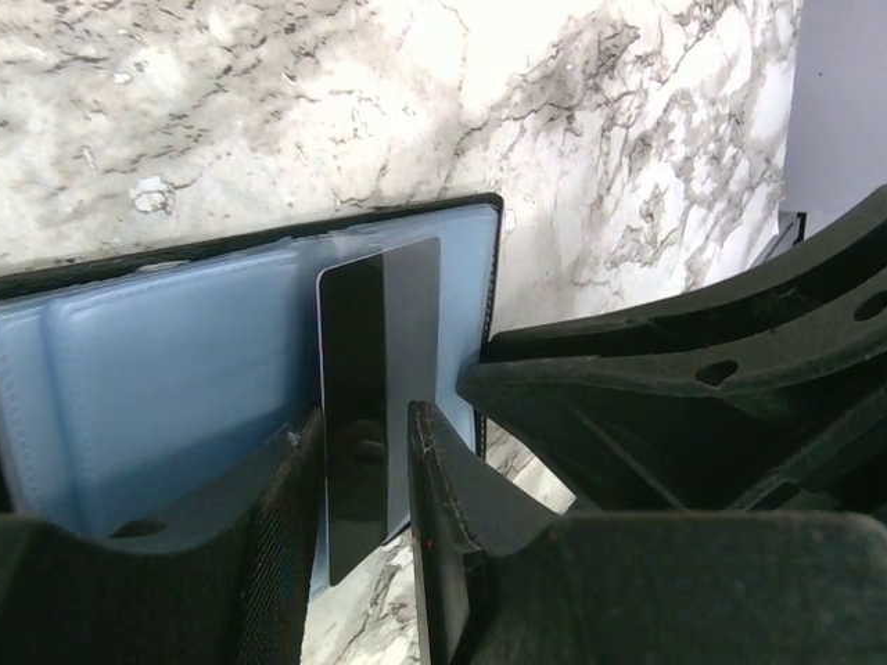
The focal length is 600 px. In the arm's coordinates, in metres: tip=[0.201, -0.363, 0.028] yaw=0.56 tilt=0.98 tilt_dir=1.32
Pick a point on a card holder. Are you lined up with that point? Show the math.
Card holder: at (150, 360)
Spot straight below the gripper: (345, 406)
Offset right in the picture ≈ -0.046 m
Offset up in the picture ≈ 0.022 m
Picture right, in the arm's axes = (cos(yaw), sin(yaw)) = (cos(0.56), sin(0.56)) = (0.847, 0.531)
Picture up, in the arm's axes = (-sin(yaw), cos(yaw)) = (-0.531, 0.847)
Move = offset right * picture right + offset up * picture up = -0.046 * (0.847, 0.531) + 0.022 * (-0.531, 0.847) = (-0.051, -0.006) m
Goal = tip + move = (0.201, -0.363) + (-0.051, -0.006) = (0.150, -0.369) m
Length of the move = sqrt((-0.051)^2 + (-0.006)^2) = 0.051 m
Lined up (within 0.02 m)? 0.051 >= 0.02, so no
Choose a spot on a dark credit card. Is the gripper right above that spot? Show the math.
Dark credit card: at (358, 333)
Spot straight below the gripper: (345, 406)
Offset right in the picture ≈ 0.005 m
Offset up in the picture ≈ 0.018 m
Picture right, in the arm's axes = (cos(yaw), sin(yaw)) = (cos(0.56), sin(0.56)) = (0.847, 0.531)
Picture up, in the arm's axes = (-sin(yaw), cos(yaw)) = (-0.531, 0.847)
Move = offset right * picture right + offset up * picture up = 0.005 * (0.847, 0.531) + 0.018 * (-0.531, 0.847) = (-0.005, 0.018) m
Goal = tip + move = (0.201, -0.363) + (-0.005, 0.018) = (0.196, -0.345) m
Length of the move = sqrt((-0.005)^2 + 0.018^2) = 0.019 m
Lined up (within 0.02 m)? 0.019 < 0.02, so yes
